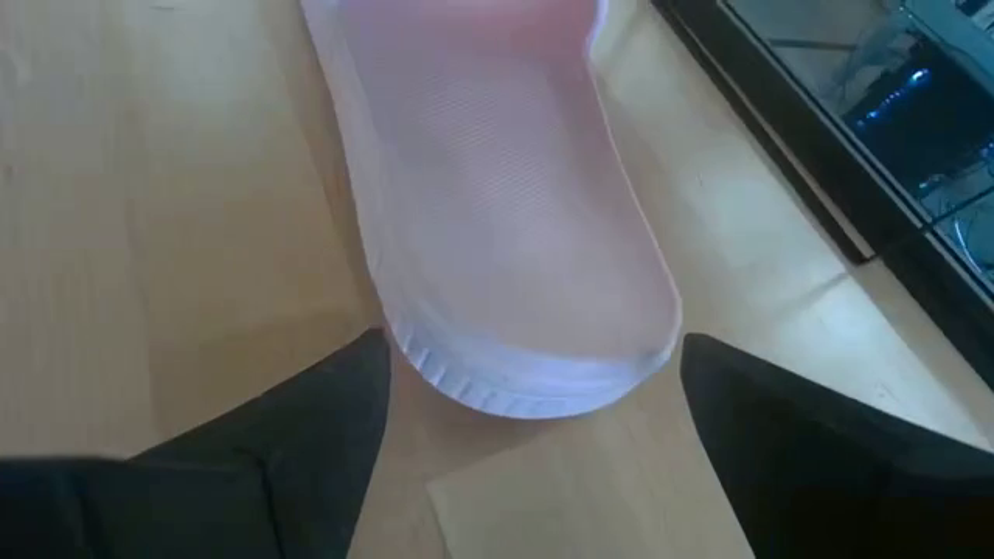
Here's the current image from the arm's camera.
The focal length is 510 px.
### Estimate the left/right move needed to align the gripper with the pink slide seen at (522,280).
Roughly 0.003 m to the left for the pink slide seen at (522,280).

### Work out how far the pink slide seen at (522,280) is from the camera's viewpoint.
Its depth is about 0.147 m.

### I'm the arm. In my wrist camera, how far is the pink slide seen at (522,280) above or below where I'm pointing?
I'd say 0.003 m up.

